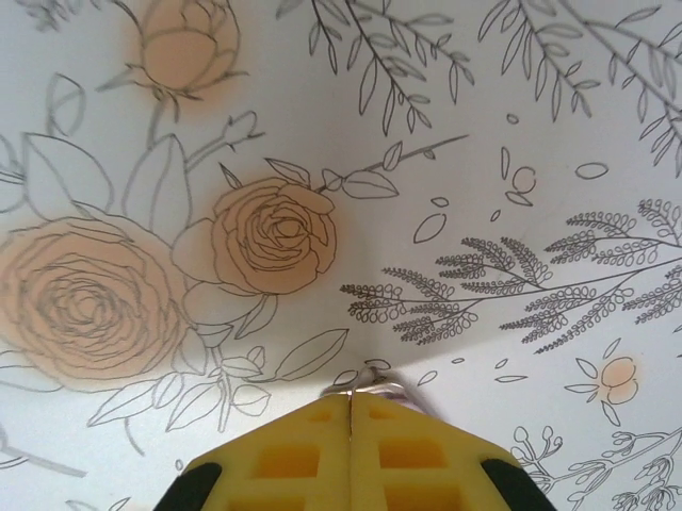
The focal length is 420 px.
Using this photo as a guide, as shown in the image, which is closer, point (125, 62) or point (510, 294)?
point (125, 62)

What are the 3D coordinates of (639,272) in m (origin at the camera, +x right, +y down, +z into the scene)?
(0.077, 0.004, 0.107)

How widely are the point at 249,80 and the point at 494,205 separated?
58 mm

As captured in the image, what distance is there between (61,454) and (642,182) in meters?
0.153

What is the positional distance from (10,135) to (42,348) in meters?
0.044

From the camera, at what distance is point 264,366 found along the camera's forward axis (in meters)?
0.099

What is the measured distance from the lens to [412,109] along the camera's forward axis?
84mm

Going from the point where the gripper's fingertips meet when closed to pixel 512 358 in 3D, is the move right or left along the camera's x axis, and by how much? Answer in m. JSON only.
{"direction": "right", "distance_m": 0.043}

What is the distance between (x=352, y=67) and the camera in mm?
79

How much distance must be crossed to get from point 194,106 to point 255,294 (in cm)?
4.0

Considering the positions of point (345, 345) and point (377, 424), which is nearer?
point (377, 424)

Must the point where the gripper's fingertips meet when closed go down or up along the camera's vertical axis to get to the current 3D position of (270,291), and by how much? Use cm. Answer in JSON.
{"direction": "up", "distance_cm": 2.8}

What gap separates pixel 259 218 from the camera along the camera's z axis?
3.40 inches

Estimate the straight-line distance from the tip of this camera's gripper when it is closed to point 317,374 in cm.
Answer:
1.3

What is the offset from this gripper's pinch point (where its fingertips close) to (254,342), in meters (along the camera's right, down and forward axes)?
(-0.022, -0.015, 0.003)

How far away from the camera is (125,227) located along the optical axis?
3.26 inches

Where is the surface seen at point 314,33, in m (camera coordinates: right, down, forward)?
(-0.005, -0.041, 0.076)

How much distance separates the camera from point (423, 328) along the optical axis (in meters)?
0.102

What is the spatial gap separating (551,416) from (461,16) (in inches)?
4.24

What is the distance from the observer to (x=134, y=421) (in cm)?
9.8

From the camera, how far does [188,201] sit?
0.083 metres

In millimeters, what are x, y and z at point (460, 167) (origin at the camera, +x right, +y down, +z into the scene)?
(25, -19, 89)

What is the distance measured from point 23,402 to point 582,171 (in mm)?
137

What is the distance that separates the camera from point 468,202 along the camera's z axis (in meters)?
0.092

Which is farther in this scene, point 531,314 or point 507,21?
point 531,314
